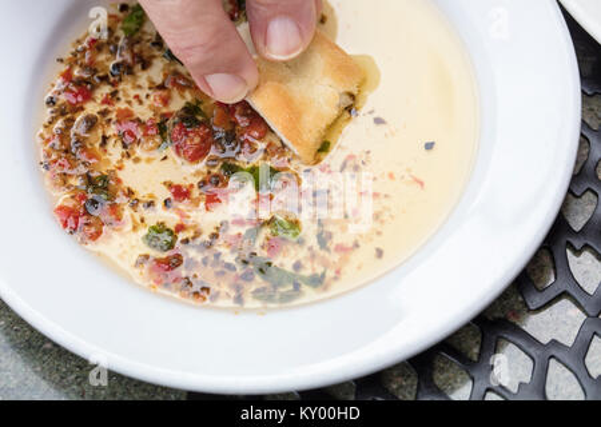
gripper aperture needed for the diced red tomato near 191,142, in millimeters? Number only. 12
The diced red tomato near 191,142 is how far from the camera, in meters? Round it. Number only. 0.37
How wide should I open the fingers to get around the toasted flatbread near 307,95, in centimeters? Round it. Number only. 3
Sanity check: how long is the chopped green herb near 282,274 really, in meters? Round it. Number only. 0.02
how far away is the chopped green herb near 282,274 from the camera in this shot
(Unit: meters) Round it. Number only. 0.35
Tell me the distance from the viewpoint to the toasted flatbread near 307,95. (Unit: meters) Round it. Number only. 0.37
